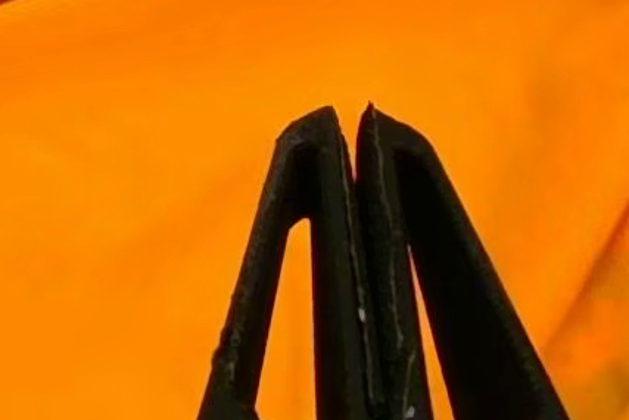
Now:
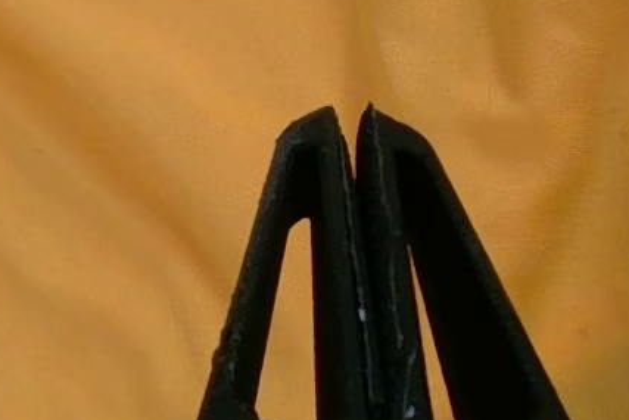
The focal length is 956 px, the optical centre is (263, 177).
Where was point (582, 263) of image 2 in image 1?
[565, 303]
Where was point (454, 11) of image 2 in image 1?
[475, 116]
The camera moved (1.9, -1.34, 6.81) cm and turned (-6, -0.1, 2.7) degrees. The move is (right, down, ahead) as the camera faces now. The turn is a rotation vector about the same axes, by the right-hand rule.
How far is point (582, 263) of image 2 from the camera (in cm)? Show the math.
Match in image 1: (565, 303)
Lens distortion: small
With the camera's turn undone = (565, 303) rotated by (6, 0.1, -2.7) degrees = (568, 188)
Shift in y = 188 - 263 = -75 px
Pixels from centre = 188 - 177 = 11 px
Depth = (focal length * move down - pixels from centre * move ahead) / shift = (956 * (-1.34) - 11 * 6.81) / (-75) = (-1281.04 - 74.91) / (-75) = -1355.95 / (-75) = 18.1 cm
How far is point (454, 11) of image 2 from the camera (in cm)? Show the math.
Match in image 1: (475, 116)
Lens distortion: small
With the camera's turn undone = (475, 116) rotated by (6, 0.1, -2.7) degrees = (474, 4)
Shift in x = 474 - 454 = 20 px
Pixels from centre = 474 - 263 = 211 px
Depth = (focal length * move right - pixels from centre * move ahead) / shift = (956 * 1.9 - 211 * 6.81) / 20 = (1816.4 - 1436.91) / 20 = 379.49 / 20 = 19.0 cm
